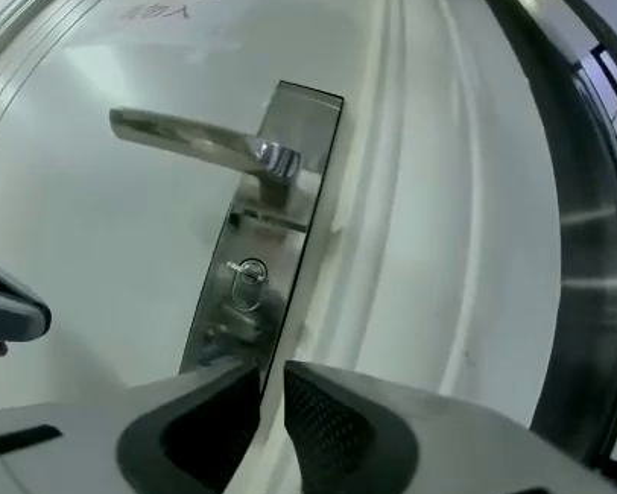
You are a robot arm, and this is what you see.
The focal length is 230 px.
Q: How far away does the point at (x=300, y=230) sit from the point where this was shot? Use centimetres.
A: 18.0 centimetres.
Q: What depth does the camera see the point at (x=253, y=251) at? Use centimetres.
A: 17.0 centimetres.
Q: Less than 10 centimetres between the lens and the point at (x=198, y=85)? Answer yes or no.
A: No.
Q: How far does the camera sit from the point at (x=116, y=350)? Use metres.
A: 0.143 metres.
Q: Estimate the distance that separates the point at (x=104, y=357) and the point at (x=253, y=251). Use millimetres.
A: 165 millimetres.
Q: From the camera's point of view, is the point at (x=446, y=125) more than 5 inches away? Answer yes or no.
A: Yes.
